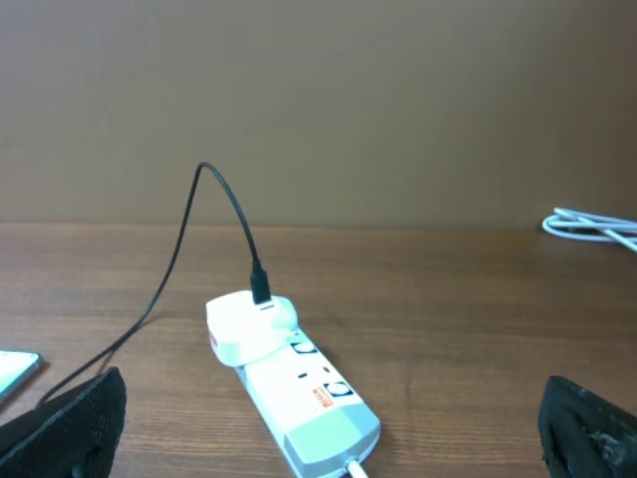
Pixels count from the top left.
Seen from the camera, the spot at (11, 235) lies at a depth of 62.4 centimeters.
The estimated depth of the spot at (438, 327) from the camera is 41.9 centimeters.
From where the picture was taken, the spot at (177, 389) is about 35.1 centimeters away.
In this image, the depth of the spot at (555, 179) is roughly 60.6 centimeters.
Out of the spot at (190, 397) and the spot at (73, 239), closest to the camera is the spot at (190, 397).
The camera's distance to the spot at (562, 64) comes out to 53.9 centimeters.
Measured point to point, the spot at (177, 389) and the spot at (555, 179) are 56.2 centimeters apart.
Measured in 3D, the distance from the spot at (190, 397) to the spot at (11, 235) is 45.7 centimeters.
